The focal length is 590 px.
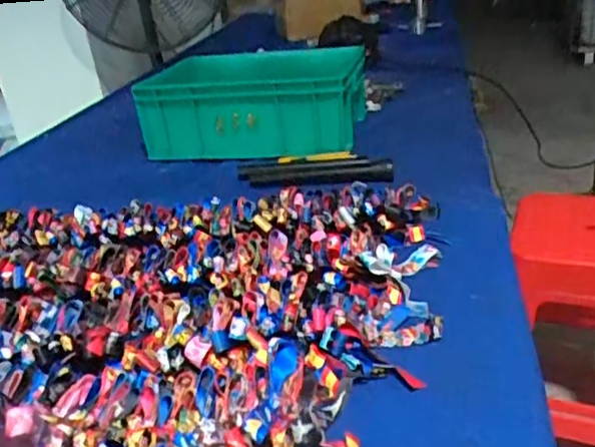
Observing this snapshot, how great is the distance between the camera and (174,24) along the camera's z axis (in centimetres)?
185.5

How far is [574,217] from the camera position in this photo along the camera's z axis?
3.932 ft

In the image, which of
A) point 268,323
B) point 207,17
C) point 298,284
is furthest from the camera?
point 207,17

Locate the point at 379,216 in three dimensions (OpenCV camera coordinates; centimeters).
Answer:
(10.5, -0.8, 75.5)

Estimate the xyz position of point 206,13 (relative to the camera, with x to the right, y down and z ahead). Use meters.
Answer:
(-0.297, -0.687, 1.926)

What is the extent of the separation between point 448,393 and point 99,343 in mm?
333

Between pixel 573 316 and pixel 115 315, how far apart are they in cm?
122.2

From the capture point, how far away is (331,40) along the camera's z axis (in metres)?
1.709

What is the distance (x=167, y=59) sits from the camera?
6.463 feet

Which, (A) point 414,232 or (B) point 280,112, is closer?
(A) point 414,232

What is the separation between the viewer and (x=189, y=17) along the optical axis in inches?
72.87

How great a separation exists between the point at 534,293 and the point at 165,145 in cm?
73.4

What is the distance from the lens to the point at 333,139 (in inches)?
41.14

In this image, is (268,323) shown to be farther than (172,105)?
No

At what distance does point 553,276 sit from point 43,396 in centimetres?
88.6

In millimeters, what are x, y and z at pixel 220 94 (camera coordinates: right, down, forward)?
(-131, -220, 1003)

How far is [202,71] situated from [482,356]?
936 mm

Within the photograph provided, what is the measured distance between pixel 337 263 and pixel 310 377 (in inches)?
6.64

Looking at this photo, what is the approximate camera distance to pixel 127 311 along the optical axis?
0.623 metres

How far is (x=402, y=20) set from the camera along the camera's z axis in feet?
5.358

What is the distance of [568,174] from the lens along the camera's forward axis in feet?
6.326

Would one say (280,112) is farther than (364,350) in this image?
Yes

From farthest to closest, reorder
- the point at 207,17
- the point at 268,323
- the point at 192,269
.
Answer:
the point at 207,17 → the point at 192,269 → the point at 268,323
